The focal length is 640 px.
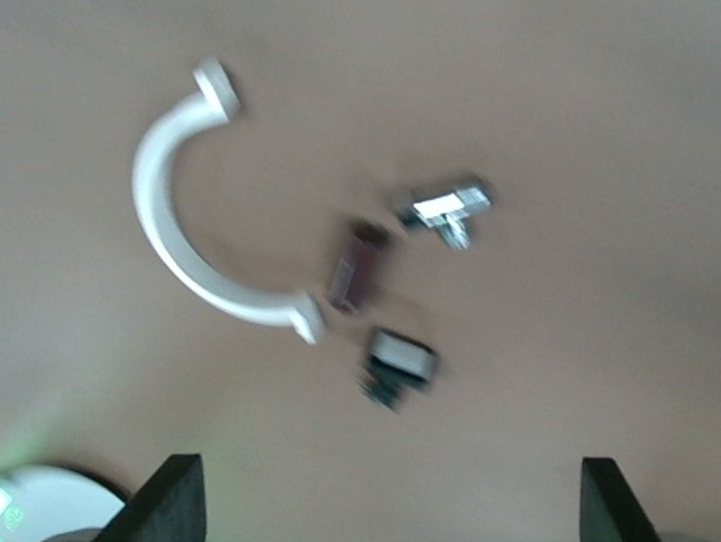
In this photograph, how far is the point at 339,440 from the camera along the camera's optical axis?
56.2 centimetres

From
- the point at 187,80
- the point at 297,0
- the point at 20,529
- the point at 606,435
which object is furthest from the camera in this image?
the point at 20,529

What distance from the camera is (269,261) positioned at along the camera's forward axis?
48.2 centimetres

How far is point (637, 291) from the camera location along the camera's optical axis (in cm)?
42.6

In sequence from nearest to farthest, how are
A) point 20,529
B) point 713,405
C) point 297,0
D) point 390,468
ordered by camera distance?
point 297,0
point 713,405
point 390,468
point 20,529

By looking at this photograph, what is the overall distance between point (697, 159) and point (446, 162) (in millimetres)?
156

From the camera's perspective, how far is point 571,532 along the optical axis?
563 millimetres

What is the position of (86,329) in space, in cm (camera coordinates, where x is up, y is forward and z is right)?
(-4.8, 55.6, -22.4)

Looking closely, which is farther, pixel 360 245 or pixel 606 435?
pixel 606 435

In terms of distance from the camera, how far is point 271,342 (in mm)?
521

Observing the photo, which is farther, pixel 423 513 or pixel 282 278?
pixel 423 513

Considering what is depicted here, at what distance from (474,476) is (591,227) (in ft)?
0.840

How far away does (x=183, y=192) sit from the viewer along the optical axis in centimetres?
46.7

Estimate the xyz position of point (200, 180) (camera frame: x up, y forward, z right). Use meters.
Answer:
(0.063, 0.459, -0.111)

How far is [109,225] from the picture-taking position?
1.629ft

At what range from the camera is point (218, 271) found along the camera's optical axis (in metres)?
0.497

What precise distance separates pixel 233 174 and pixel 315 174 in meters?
0.059

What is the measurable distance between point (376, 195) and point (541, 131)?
0.386 ft

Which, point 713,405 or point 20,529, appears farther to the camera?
point 20,529

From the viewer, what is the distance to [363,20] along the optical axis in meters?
0.377

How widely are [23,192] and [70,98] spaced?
92 mm

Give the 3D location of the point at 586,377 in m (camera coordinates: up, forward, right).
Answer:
(-0.081, 0.473, 0.172)

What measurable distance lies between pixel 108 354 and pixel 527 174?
381 mm
